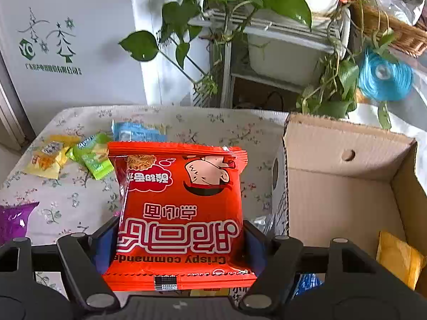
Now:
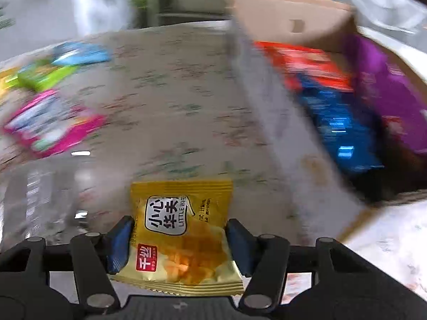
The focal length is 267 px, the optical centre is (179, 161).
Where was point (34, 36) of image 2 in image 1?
[102, 90]
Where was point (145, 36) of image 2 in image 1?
[208, 119]
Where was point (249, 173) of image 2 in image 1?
out of view
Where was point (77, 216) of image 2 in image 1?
hidden
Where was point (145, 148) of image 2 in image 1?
hidden
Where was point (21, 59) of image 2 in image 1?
[87, 115]
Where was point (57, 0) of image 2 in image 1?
[124, 66]
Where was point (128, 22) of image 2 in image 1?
[200, 79]
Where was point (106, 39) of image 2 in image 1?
[169, 116]
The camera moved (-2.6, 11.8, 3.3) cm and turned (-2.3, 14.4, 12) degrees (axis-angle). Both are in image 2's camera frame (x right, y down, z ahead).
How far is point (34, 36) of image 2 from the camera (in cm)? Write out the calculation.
Match in image 1: (102, 90)
Lens distortion: too large to triangulate
Depth ≈ 39.2 cm
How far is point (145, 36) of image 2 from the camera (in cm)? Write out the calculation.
Match in image 1: (208, 119)
Lens distortion: too large to triangulate
Depth ≈ 37.9 cm
